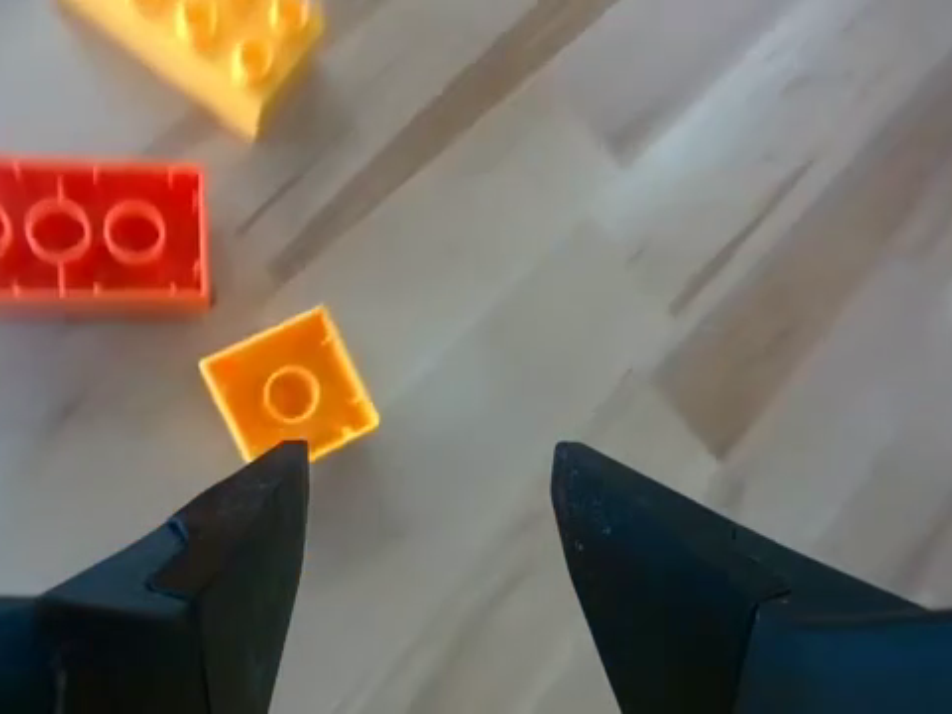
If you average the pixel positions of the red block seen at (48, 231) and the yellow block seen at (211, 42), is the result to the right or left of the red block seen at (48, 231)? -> Right
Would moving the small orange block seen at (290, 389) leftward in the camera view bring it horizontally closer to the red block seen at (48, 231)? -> Yes
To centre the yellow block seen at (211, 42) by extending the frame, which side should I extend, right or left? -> Left
